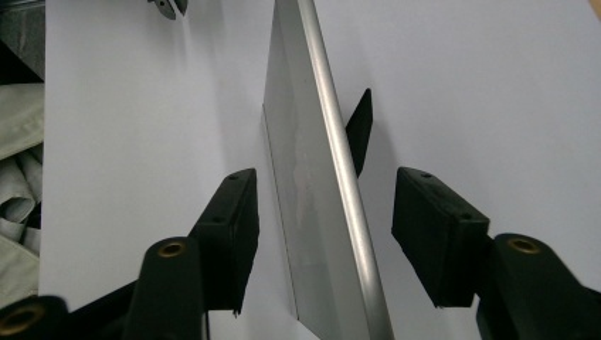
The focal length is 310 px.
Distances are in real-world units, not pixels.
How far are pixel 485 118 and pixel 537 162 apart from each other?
53 mm

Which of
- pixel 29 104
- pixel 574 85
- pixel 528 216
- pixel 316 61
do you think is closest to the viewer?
pixel 316 61

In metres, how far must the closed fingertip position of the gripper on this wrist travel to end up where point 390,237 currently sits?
0.144

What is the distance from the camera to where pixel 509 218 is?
23.5 centimetres

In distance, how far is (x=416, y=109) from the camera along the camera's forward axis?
261mm

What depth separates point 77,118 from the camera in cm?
27.5

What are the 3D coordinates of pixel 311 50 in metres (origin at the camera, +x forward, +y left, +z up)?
(0.087, -0.003, 0.034)

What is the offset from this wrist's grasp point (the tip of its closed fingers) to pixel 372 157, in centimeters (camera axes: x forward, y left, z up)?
(13.9, -5.0, 1.6)

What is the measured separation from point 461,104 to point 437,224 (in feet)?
0.726

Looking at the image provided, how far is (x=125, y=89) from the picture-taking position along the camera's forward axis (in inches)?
11.01

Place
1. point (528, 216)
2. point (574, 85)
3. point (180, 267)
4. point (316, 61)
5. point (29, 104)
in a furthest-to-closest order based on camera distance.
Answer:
point (29, 104) → point (574, 85) → point (528, 216) → point (316, 61) → point (180, 267)

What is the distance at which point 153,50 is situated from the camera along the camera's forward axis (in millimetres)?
289

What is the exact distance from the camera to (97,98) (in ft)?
0.915

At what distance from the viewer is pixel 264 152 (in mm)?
258

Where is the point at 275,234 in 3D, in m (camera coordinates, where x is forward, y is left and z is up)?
(0.241, 0.019, -0.051)

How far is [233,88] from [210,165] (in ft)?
0.237

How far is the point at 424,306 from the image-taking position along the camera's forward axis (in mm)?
222

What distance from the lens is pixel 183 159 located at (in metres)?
0.260

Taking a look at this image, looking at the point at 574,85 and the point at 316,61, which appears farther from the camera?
the point at 574,85

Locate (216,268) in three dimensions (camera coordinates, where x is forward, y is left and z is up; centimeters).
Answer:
(7.3, 2.0, -2.4)

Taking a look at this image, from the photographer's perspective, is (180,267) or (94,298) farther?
(94,298)

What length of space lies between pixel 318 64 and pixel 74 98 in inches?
11.38

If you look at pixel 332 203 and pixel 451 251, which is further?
pixel 332 203

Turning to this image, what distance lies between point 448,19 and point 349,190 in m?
0.269

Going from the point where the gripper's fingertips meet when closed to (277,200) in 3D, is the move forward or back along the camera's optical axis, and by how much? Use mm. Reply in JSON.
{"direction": "forward", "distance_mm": 134}

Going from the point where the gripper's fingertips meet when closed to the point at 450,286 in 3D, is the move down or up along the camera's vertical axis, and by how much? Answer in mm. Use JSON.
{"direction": "down", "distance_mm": 23}

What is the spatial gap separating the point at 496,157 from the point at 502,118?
3.6 centimetres
